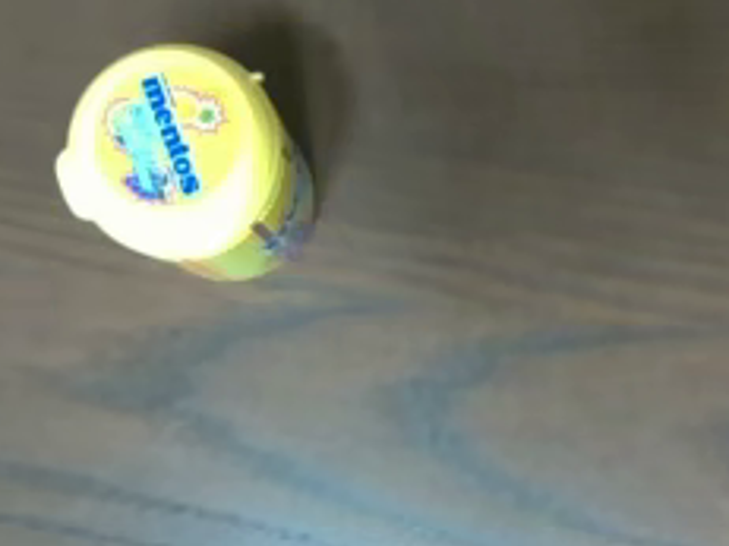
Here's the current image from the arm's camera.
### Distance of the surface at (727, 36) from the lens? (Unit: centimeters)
Approx. 34.9 cm.

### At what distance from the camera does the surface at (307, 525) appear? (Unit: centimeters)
Approx. 34.3 cm.

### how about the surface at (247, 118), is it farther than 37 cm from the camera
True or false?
False.

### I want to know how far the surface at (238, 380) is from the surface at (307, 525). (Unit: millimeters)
Approx. 54 mm.

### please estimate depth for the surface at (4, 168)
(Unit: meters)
Approx. 0.365 m.

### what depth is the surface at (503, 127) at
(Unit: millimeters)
Approx. 352 mm.

